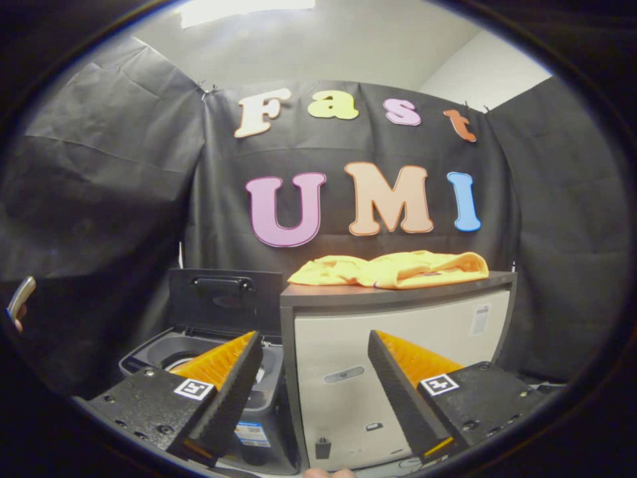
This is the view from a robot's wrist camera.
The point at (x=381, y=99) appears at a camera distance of 81.0 cm.
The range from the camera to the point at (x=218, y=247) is 76.7 cm.
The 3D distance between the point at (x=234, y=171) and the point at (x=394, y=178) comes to 62.4 cm.
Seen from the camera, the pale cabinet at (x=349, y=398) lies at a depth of 22.2 cm.
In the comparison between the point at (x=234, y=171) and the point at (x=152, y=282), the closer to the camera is the point at (x=152, y=282).
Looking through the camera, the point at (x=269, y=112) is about 76.4 cm away.
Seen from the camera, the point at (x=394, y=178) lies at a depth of 78.0 cm.
